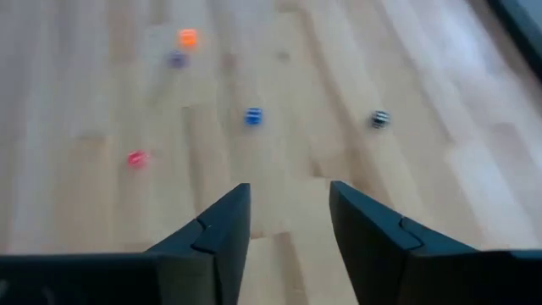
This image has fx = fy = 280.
depth check: the surface at (104, 188) beyond the surface at (411, 246)?
Answer:
yep
depth check: the surface at (35, 128) beyond the surface at (253, 235)?
Answer:
yep
How much distance separates the camera from the surface at (380, 95)? (in millimetres)
Answer:
311
How far does the surface at (368, 135) lie from the point of view of this shot? (in millimetres)
Answer:
293
Quick one: depth of the surface at (430, 146)? (in millimetres)
Answer:
288
